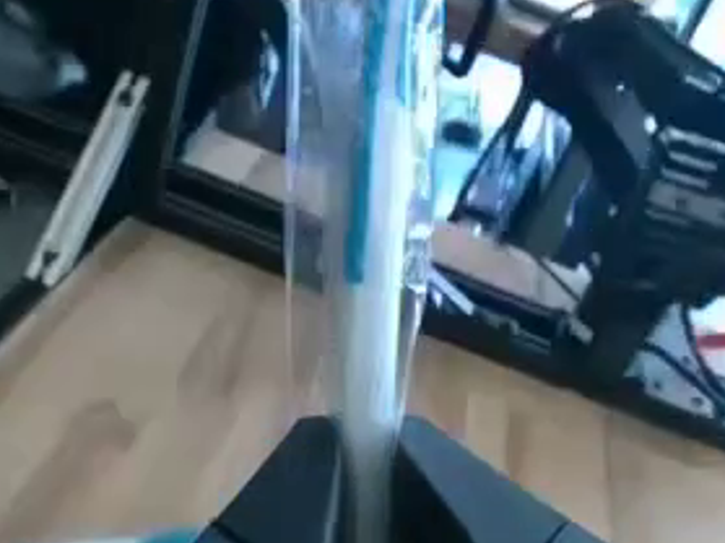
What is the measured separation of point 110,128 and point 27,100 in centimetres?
13.1

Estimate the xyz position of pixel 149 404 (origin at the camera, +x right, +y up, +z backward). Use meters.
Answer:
(-0.118, -0.073, -0.458)

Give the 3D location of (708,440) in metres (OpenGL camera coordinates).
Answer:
(0.242, -0.119, -0.609)

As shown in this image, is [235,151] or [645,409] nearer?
[645,409]

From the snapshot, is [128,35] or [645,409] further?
[645,409]

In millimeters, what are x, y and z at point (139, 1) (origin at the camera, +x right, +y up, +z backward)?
(-141, 169, -528)

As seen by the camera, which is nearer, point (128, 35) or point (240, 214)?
point (128, 35)

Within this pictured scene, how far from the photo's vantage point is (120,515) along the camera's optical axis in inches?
15.38

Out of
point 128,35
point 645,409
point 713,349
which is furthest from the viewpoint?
point 713,349

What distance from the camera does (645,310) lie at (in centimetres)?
58.9

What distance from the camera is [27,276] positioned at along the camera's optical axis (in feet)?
1.683

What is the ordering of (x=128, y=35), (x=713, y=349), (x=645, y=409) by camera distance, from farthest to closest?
(x=713, y=349), (x=645, y=409), (x=128, y=35)

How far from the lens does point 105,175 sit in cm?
54.3

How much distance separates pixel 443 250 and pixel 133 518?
371 mm

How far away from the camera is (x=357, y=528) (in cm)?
10.1

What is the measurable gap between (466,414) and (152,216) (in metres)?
0.260

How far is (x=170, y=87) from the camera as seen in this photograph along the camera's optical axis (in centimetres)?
55.5

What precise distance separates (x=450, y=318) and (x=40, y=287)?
277 millimetres

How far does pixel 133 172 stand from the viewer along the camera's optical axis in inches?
22.95

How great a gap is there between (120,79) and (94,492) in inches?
11.05

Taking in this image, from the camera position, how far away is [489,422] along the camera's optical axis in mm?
549

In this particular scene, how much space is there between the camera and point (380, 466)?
0.342ft

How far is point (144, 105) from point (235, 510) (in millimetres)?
519
